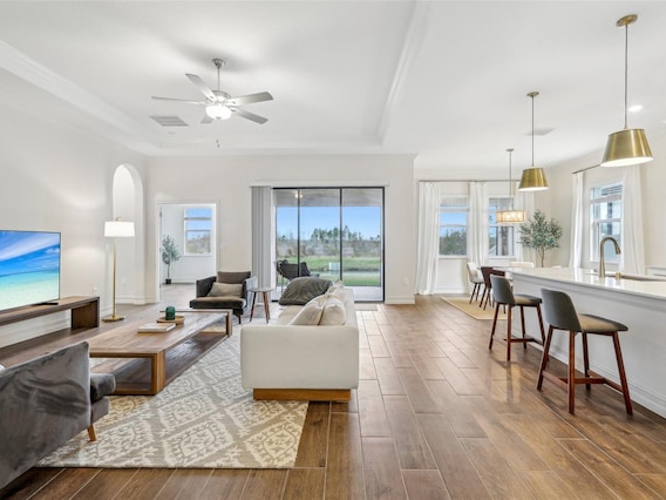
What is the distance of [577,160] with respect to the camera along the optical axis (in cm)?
740

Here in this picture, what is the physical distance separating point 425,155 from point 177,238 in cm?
772

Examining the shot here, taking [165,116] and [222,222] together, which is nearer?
[165,116]

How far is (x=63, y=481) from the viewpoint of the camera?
1835 mm

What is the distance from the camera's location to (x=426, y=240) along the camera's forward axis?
837cm

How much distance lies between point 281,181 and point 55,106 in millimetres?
3733

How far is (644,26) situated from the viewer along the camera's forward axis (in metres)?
2.86

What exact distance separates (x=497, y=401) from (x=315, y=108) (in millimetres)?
4253

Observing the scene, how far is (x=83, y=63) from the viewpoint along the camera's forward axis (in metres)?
3.84

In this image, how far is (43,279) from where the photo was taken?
4452 millimetres

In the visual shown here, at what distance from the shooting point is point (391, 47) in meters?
3.43

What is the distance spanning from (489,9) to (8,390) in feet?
12.2

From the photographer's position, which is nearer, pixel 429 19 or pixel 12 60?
pixel 429 19

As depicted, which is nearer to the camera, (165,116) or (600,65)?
(600,65)

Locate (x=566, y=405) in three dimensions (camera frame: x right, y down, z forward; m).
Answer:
(1.79, 1.19, 2.67)

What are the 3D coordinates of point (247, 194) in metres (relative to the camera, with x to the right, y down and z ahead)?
(-1.76, -1.15, 7.26)

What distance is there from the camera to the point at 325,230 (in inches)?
295

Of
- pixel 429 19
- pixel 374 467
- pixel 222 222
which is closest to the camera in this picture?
pixel 374 467

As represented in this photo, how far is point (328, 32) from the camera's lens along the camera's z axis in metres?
3.21

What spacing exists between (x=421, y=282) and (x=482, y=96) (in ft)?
16.3

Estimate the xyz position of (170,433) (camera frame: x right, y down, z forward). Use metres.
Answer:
(-1.06, 1.20, 2.29)

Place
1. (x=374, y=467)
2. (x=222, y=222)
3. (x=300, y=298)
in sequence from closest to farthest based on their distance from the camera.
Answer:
(x=374, y=467)
(x=300, y=298)
(x=222, y=222)

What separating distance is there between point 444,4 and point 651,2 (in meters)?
1.55
